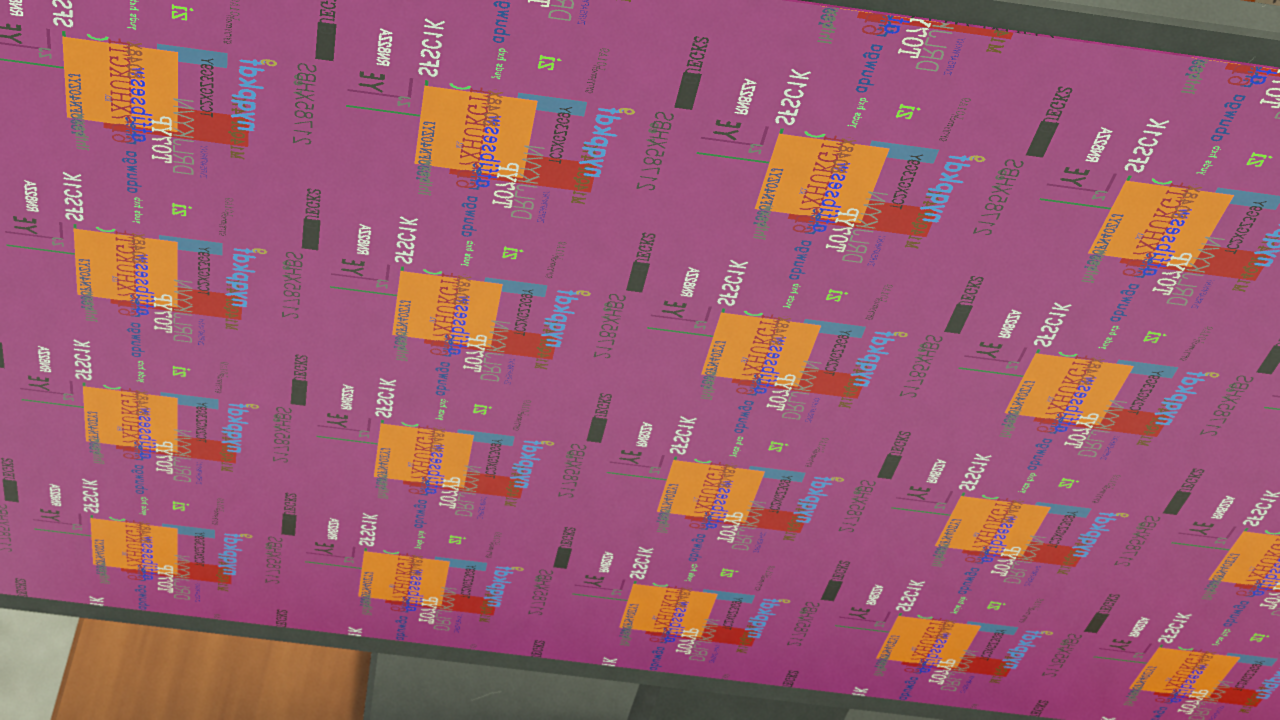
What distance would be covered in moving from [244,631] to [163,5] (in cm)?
28.5

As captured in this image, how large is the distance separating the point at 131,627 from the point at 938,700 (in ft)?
0.89

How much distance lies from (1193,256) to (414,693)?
38.5 cm

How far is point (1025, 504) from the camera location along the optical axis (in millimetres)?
694

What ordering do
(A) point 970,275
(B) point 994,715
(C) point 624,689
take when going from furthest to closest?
(C) point 624,689 > (B) point 994,715 > (A) point 970,275

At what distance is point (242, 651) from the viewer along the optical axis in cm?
91.7

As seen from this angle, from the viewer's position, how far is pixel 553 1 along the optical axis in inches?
21.02

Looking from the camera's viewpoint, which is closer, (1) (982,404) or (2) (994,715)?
(1) (982,404)

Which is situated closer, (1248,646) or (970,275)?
(970,275)

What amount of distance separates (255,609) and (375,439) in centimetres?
10.9

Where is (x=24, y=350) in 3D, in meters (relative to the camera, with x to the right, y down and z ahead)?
(-0.141, -0.002, 0.661)

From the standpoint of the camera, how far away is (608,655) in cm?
78.7

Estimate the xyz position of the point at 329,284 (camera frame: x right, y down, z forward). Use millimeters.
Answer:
(-67, -16, 627)

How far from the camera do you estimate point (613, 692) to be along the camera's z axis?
0.92 m

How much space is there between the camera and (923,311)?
24.42 inches

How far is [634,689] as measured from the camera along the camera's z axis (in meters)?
0.92

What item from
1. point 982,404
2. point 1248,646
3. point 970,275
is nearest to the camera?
point 970,275

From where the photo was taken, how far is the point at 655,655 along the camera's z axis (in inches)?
30.89

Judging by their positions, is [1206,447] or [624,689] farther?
[624,689]

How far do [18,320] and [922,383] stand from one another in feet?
0.67

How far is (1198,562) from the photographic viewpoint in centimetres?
71.5

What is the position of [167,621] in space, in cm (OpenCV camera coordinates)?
(-12.9, 7.1, 78.8)

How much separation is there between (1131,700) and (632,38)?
1.053ft
